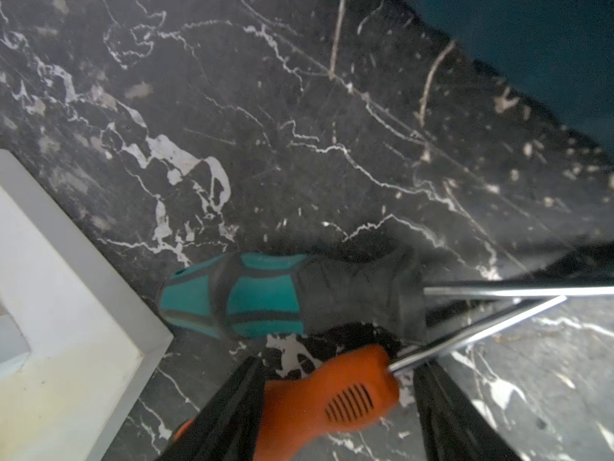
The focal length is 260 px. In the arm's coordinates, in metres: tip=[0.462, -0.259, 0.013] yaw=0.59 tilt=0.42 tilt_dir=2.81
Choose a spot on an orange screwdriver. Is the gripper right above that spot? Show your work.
Orange screwdriver: pixel (330, 399)
Going straight down, the gripper lands at: (340, 371)
Offset right in the picture ≈ 0.001 m
Offset up in the picture ≈ 0.003 m
Picture right, in the arm's axes = (cos(yaw), sin(yaw)) = (cos(0.59), sin(0.59)) = (0.831, 0.556)
Picture up, in the arm's axes = (-sin(yaw), cos(yaw)) = (-0.556, 0.831)
Move = offset right × picture right + offset up × picture up = 0.001 × (0.831, 0.556) + 0.003 × (-0.556, 0.831) = (-0.001, 0.003) m
Target = tip + move = (0.462, -0.259) + (-0.001, 0.003) = (0.461, -0.256) m
Distance to move = √((-0.001)² + 0.003²) = 0.003 m
Lined up (within 0.02 m)? 0.003 < 0.02, so yes
